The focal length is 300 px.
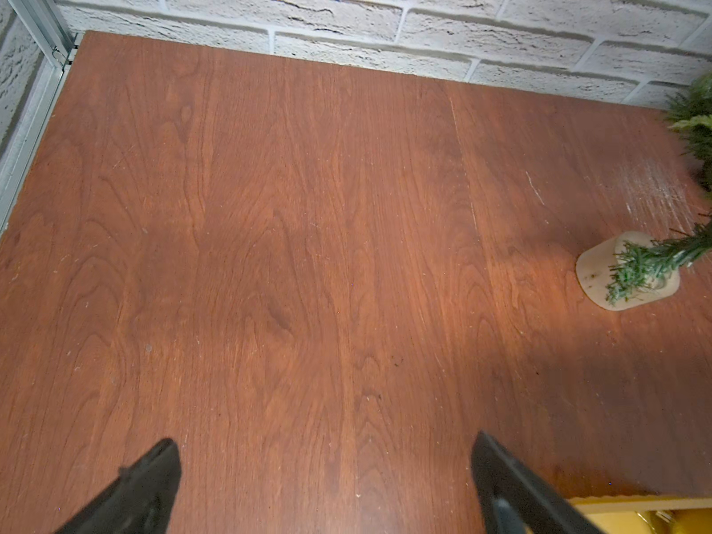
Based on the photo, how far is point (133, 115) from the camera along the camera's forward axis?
344 millimetres

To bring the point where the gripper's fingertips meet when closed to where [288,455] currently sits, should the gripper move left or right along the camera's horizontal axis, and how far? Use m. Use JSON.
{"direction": "left", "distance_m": 0.051}

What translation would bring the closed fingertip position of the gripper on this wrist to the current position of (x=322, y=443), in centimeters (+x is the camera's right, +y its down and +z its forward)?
(-2.2, 9.4, 16.7)

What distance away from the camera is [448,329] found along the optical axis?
32.9 centimetres

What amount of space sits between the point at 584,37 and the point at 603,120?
0.121 m

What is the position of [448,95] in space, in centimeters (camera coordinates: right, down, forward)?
(13.6, -24.1, 47.4)

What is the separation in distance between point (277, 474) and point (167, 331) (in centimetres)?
15.6

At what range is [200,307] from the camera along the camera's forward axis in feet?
0.914

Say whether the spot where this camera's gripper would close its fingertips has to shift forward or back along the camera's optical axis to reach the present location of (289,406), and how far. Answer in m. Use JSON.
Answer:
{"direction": "forward", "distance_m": 0.172}

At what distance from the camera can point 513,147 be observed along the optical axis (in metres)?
0.458

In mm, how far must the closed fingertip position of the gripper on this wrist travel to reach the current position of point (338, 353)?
201

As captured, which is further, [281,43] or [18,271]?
[281,43]

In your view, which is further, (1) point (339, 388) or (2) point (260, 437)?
(1) point (339, 388)

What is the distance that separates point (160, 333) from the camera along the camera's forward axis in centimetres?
26.2

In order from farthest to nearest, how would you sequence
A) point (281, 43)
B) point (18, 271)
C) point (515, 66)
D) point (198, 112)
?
point (515, 66) > point (281, 43) > point (198, 112) > point (18, 271)

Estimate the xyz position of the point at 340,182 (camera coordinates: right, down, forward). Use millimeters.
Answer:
(-21, -97, 370)

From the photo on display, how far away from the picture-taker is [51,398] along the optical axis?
0.740 ft

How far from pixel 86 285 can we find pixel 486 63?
0.606 meters

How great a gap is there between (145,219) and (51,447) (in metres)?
0.204

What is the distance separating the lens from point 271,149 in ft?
1.202

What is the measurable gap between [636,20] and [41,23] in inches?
31.52

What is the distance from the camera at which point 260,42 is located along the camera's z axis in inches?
17.19

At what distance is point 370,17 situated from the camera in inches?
16.93

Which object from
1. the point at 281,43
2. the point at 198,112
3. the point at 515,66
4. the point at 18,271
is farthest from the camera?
the point at 515,66

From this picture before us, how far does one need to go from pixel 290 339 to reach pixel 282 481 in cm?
11.1

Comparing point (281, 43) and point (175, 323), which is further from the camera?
point (281, 43)

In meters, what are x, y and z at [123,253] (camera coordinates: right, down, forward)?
(-0.236, -0.012, 0.281)
